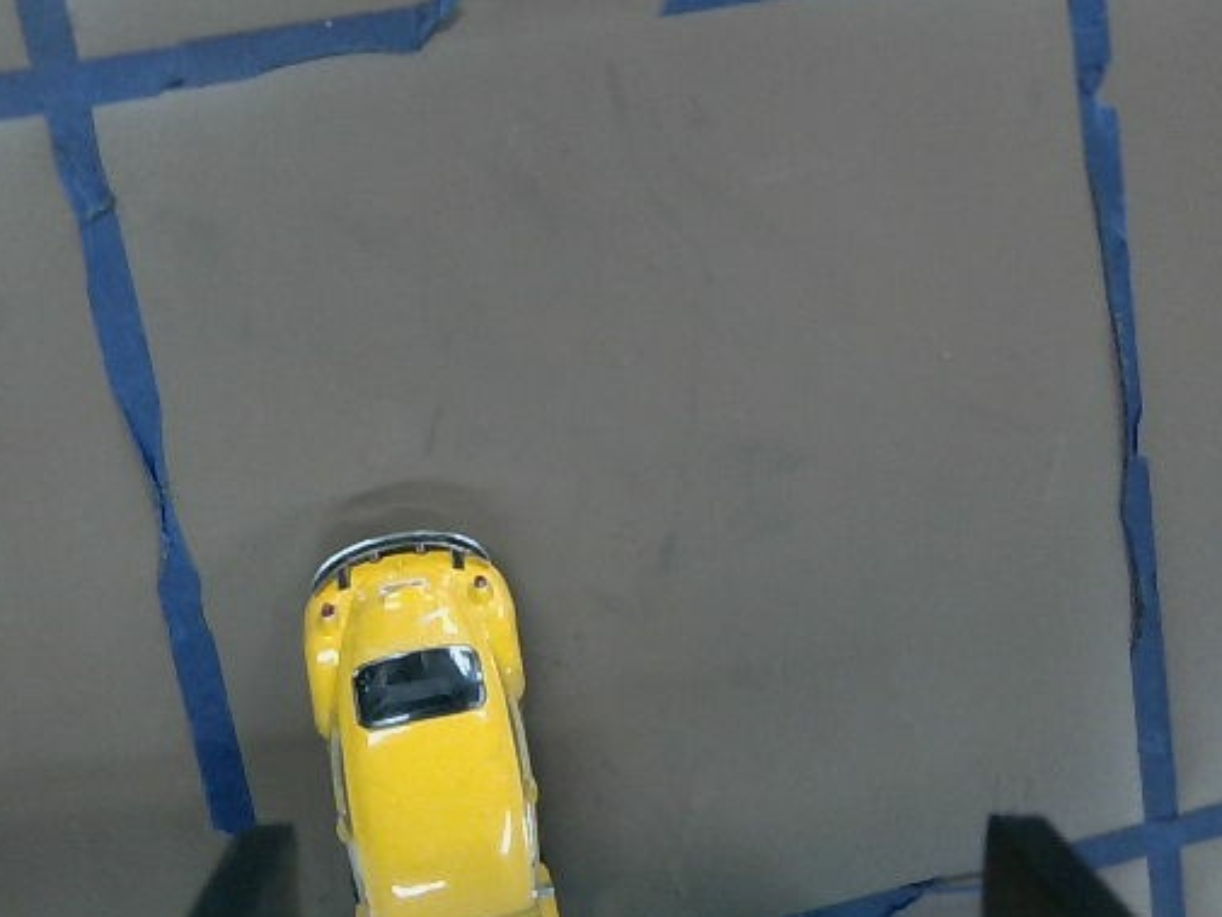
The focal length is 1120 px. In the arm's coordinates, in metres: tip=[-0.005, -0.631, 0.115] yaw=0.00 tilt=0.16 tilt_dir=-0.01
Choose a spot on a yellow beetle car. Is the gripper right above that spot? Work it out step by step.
Yellow beetle car: pixel (414, 671)
Where the gripper would land: (528, 638)
Offset right in the picture ≈ -0.029 m
Offset up in the picture ≈ 0.003 m
Picture right, in the arm's axes = (cos(yaw), sin(yaw)) = (cos(0.00), sin(0.00)) = (1.000, 0.000)
Picture up, in the arm's axes = (-sin(yaw), cos(yaw)) = (0.000, 1.000)
Move = offset right × picture right + offset up × picture up = -0.029 × (1.000, 0.000) + 0.003 × (0.000, 1.000) = (-0.029, 0.003) m
Goal = tip + move = (-0.005, -0.631) + (-0.029, 0.003) = (-0.034, -0.628) m
Length of the move = √((-0.029)² + 0.003²) = 0.029 m
Lined up (within 0.02 m)? 0.029 ≥ 0.02, so no
